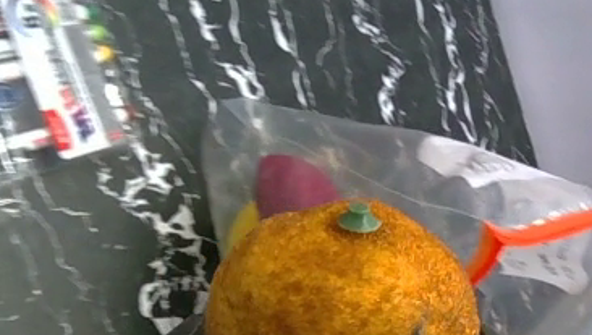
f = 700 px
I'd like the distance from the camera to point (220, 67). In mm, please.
About 491mm
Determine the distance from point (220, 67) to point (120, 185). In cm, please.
About 11.8cm
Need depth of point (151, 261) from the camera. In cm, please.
About 42.3cm
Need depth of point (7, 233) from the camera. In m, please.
About 0.369m
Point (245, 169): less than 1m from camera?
Yes
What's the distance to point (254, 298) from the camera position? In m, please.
About 0.117m
